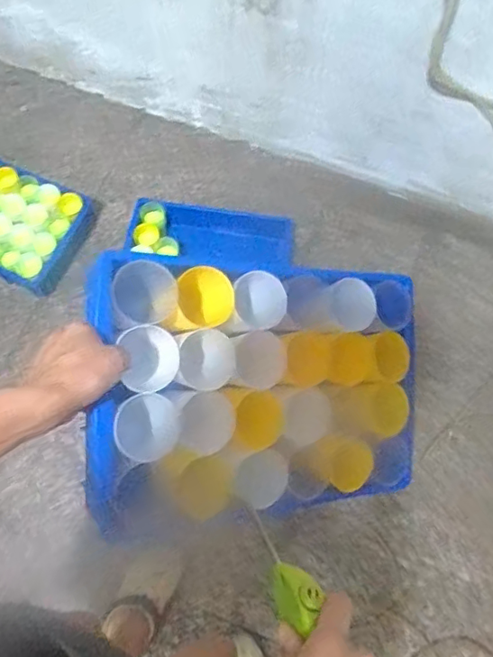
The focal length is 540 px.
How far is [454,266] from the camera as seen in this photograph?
1.530 m

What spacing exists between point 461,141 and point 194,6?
0.762 metres

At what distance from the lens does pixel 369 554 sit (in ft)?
4.050

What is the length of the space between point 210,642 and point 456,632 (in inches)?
20.29

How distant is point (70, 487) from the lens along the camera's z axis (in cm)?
121.1

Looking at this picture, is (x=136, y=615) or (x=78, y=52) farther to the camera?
(x=78, y=52)

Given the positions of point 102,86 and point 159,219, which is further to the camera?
point 102,86

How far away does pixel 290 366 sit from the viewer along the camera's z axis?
619mm

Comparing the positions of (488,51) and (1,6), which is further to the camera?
(1,6)

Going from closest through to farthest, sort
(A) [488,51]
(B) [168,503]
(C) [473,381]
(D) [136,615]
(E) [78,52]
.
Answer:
(B) [168,503]
(D) [136,615]
(A) [488,51]
(C) [473,381]
(E) [78,52]

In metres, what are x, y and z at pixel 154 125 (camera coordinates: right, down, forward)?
(-0.269, -0.593, 1.585)

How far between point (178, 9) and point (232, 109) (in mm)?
279

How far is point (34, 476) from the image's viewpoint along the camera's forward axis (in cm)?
121.1

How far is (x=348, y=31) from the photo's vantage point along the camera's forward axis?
48.89 inches

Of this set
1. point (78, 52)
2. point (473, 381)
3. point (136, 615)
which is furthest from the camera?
point (78, 52)

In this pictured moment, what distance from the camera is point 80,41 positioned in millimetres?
1521

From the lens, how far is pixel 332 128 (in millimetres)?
1504

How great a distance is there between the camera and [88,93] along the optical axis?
1638 mm

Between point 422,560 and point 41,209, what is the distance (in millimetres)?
1206

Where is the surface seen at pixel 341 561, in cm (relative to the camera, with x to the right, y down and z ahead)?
(21.5, 52.9, 124.2)

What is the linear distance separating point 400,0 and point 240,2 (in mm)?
366

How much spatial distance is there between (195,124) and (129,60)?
246 millimetres

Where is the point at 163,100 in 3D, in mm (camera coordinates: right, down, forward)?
(-240, -660, 1570)
